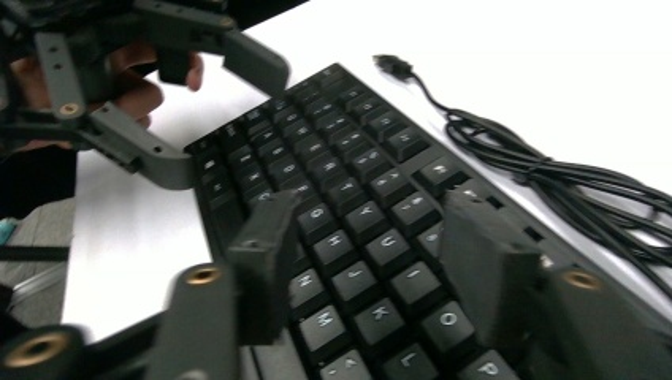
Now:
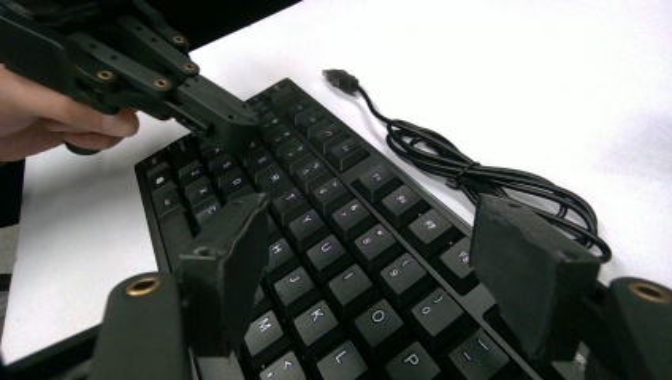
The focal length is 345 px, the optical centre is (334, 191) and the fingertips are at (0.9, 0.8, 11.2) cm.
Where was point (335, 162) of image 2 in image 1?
[393, 152]
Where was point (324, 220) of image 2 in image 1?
[384, 213]
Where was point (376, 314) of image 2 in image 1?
[444, 316]
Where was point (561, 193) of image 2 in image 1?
[653, 195]
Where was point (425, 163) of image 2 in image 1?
[490, 157]
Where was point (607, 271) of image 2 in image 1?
out of view
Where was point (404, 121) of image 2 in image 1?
[464, 110]
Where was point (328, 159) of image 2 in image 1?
[386, 148]
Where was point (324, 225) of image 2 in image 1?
[384, 218]
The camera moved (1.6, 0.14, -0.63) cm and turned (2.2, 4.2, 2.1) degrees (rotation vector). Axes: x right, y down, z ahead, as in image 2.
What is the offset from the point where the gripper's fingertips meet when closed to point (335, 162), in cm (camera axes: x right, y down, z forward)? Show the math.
Same point in image 1: (393, 152)
Lens distortion: small
With the camera's turn undone = (393, 152) rotated by (-2.2, -4.2, -2.1) degrees = (366, 164)
Parallax in x = 366 - 335 = 31 px
Pixels from centre = 366 - 334 = 32 px
Depth = (focal length * move right - pixels from centre * move ahead) / parallax = (345 * 1.6 - 32 * (-0.63)) / 31 = (552 - (-20.16)) / 31 = 572.16 / 31 = 18.5 cm
Right of the camera = (x - centre x) * depth / focal length = (335 - 334) * 18.5 / 345 = 0.1 cm
Down from the camera = (y - centre y) * depth / focal length = (162 - 191) * 18.5 / 345 = -1.6 cm
From the fingertips = (right, down, depth) - fingertips = (0.1, -1.6, 18.5) - (0.9, 0.8, 11.2) = (-0.8, -2.4, 7.3) cm
Between the fingers? no
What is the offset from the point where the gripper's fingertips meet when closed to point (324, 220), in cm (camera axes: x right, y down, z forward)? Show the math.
Same point in image 1: (384, 213)
Lens distortion: small
With the camera's turn undone = (384, 213) rotated by (-2.2, -4.2, -2.1) degrees = (360, 225)
Parallax in x = 360 - 324 = 36 px
Pixels from centre = 360 - 334 = 26 px
Depth = (focal length * move right - pixels from centre * move ahead) / parallax = (345 * 1.6 - 26 * (-0.63)) / 36 = (552 - (-16.38)) / 36 = 568.38 / 36 = 15.8 cm
Right of the camera = (x - centre x) * depth / focal length = (324 - 334) * 15.8 / 345 = -0.5 cm
Down from the camera = (y - centre y) * depth / focal length = (220 - 191) * 15.8 / 345 = 1.3 cm
From the fingertips = (right, down, depth) - fingertips = (-0.5, 1.3, 15.8) - (0.9, 0.8, 11.2) = (-1.4, 0.5, 4.6) cm
Between the fingers? no
